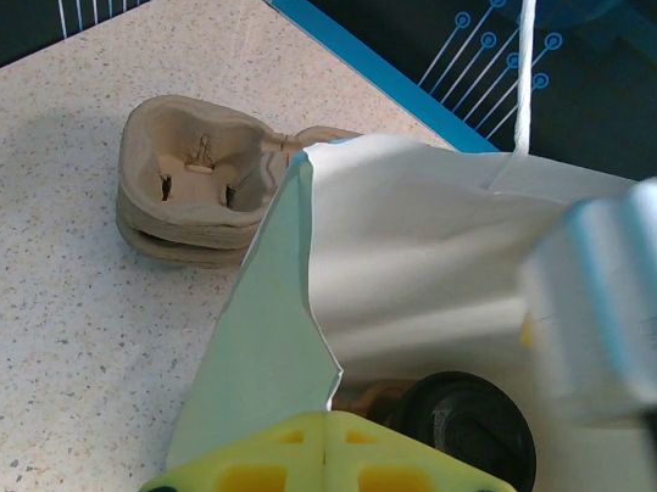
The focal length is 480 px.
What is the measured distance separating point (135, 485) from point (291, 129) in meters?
0.346

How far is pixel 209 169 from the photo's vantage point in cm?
35.7

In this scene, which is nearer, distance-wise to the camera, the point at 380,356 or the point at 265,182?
the point at 380,356

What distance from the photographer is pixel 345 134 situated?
14.97 inches

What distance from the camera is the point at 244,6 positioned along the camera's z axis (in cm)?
56.0

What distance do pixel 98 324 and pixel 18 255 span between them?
0.077 m

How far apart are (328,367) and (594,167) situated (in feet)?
1.873

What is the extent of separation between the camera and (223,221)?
0.297 metres

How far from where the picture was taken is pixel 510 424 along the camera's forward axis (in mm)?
277

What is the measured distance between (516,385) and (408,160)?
0.718 feet

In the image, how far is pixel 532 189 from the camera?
14.0cm

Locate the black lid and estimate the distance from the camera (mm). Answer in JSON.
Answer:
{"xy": [469, 429], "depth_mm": 275}

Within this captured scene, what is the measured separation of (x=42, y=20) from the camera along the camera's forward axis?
1.347 feet

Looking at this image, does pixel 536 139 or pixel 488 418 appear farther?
pixel 536 139

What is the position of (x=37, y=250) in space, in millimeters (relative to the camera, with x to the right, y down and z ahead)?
(-212, 3, 338)

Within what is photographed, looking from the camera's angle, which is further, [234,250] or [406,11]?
[406,11]

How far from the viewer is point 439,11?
54.9 centimetres

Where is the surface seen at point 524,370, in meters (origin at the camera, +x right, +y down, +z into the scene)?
(0.118, 0.075, 0.285)
